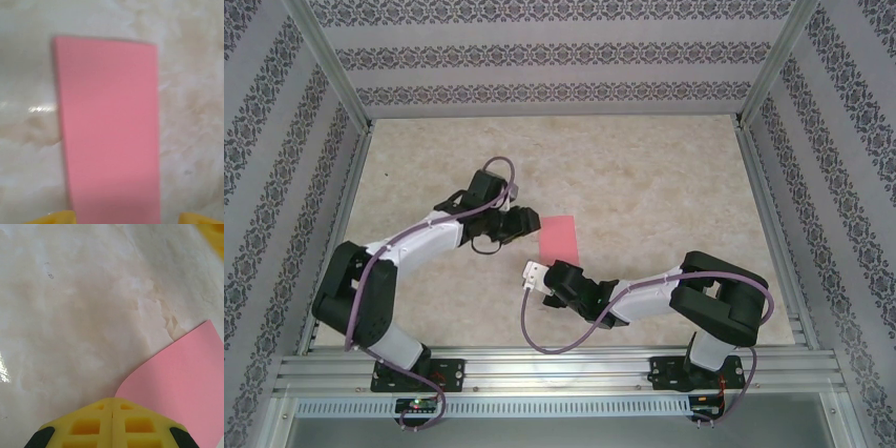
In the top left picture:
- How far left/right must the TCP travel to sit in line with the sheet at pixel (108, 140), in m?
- For the sheet at pixel (108, 140): 0.015 meters left.
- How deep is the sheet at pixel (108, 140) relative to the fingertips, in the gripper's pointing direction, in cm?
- Around 10.1 centimeters to go.
